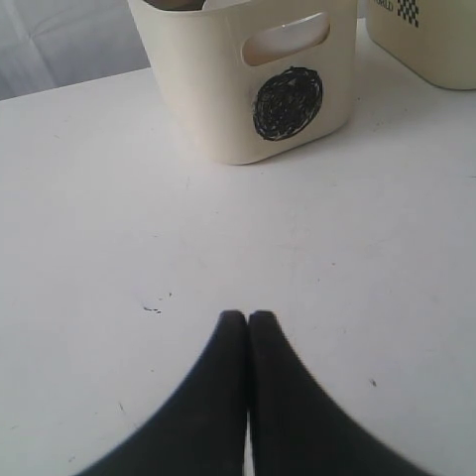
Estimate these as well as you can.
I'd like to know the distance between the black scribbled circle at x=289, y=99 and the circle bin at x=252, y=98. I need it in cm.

3.6

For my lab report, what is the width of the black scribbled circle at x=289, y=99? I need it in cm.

6.8

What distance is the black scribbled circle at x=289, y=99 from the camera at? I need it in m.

0.429

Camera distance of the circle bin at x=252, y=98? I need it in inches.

16.3

